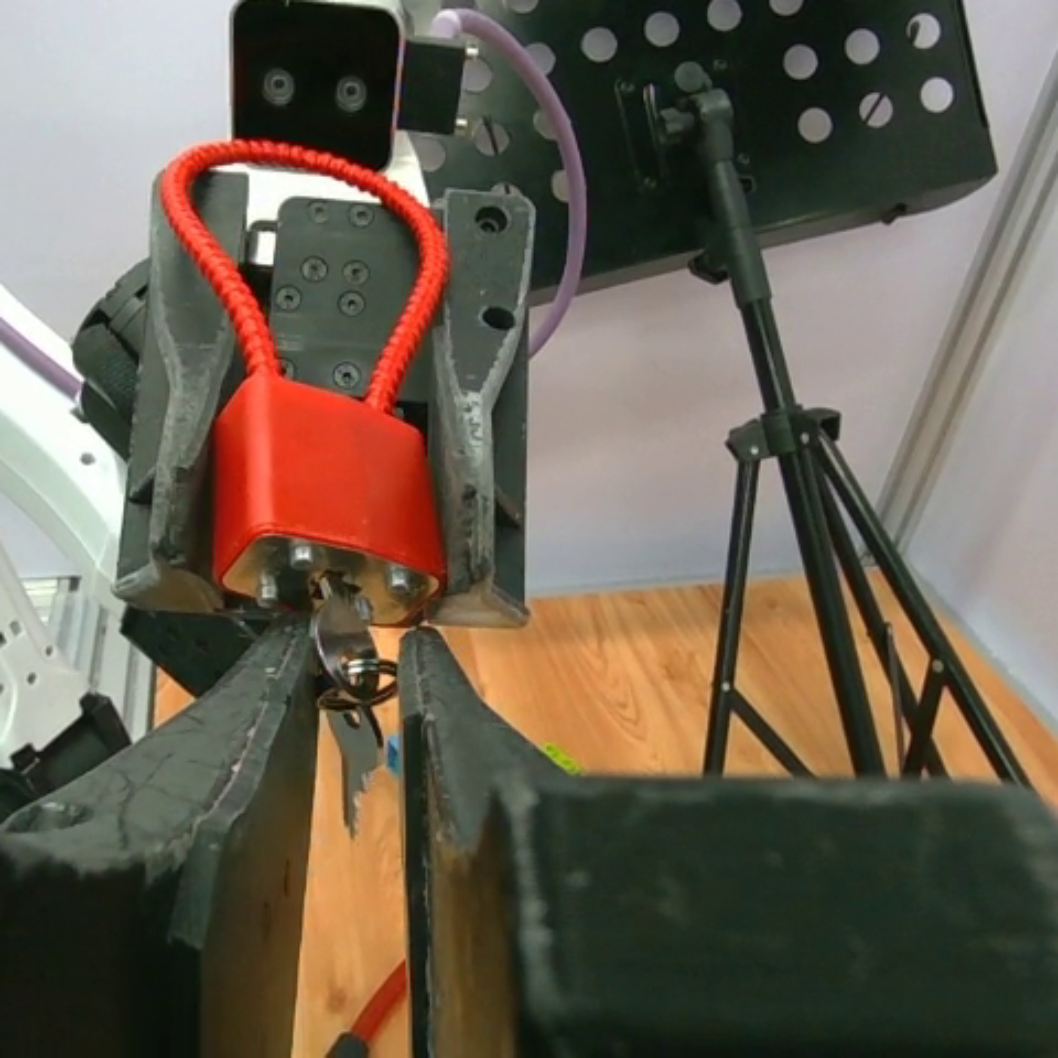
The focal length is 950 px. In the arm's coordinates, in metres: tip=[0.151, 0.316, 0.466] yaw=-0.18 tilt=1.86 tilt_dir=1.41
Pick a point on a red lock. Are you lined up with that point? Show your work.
Red lock: pixel (325, 468)
Where the gripper would land if lowered vertically: (358, 638)
Offset right in the image ≈ -0.005 m
Offset up in the image ≈ 0.004 m
Image right, in the arm's axes = (cos(yaw), sin(yaw)) = (cos(-0.18), sin(-0.18)) = (0.984, -0.179)
Image up, in the arm's axes = (-sin(yaw), cos(yaw)) = (0.179, 0.984)
Move = offset right × image right + offset up × image up = -0.005 × (0.984, -0.179) + 0.004 × (0.179, 0.984) = (-0.004, 0.005) m
Goal = tip + move = (0.151, 0.316) + (-0.004, 0.005) = (0.147, 0.321) m
Distance to move = √((-0.004)² + 0.005²) = 0.006 m
Lined up (within 0.02 m)? 0.006 < 0.02, so yes
